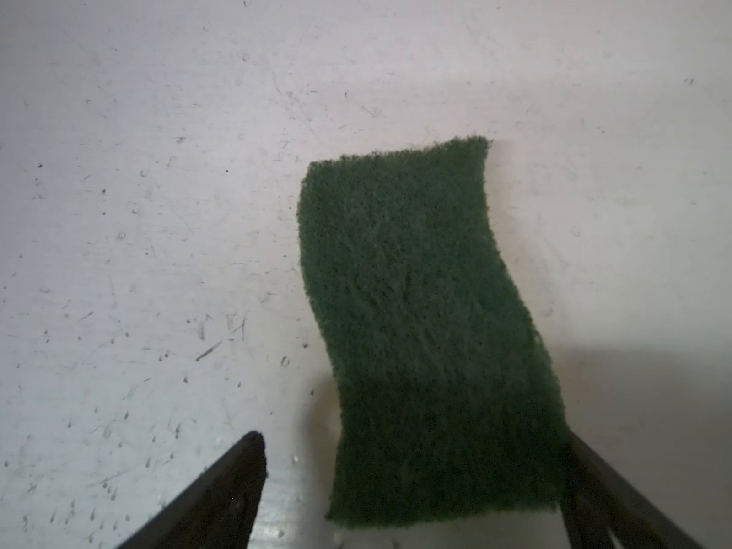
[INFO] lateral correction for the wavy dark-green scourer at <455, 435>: right
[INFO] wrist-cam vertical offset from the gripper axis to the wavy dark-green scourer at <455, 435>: up by 1 cm
